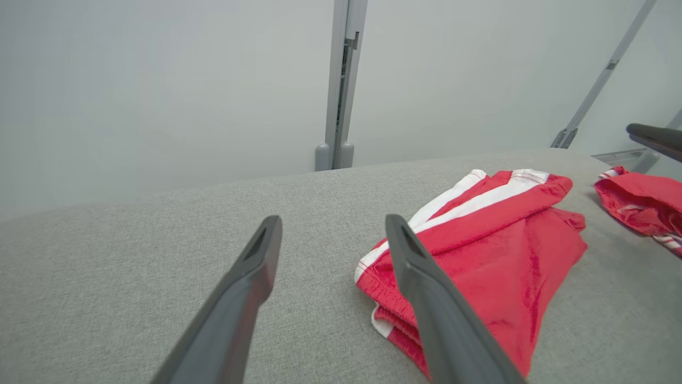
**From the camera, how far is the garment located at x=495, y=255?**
around 9 inches

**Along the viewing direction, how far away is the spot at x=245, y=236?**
around 11 inches

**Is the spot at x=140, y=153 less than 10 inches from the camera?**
no

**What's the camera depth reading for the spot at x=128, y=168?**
around 23 inches

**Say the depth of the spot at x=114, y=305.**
around 8 inches

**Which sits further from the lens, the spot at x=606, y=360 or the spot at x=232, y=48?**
the spot at x=232, y=48

